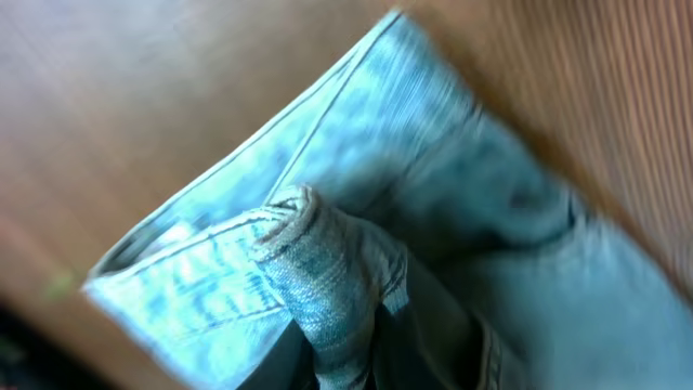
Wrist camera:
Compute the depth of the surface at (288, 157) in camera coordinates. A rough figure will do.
15 cm

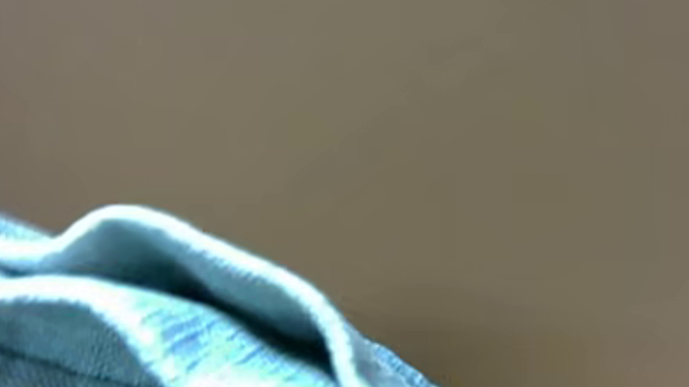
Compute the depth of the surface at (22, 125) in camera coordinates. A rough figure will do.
34 cm

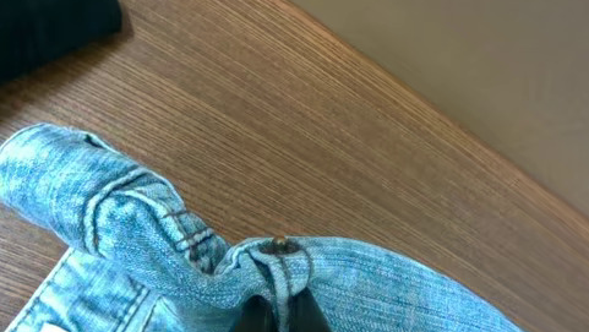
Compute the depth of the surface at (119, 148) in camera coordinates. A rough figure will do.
20 cm

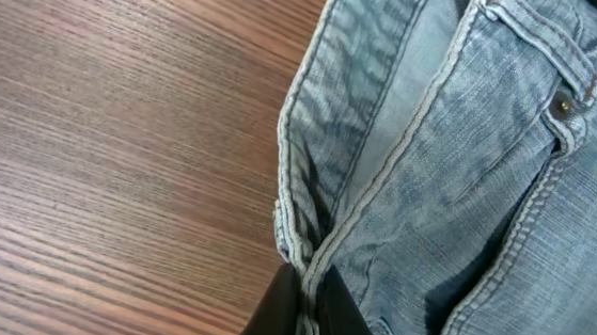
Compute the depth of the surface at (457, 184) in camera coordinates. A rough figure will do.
16 cm

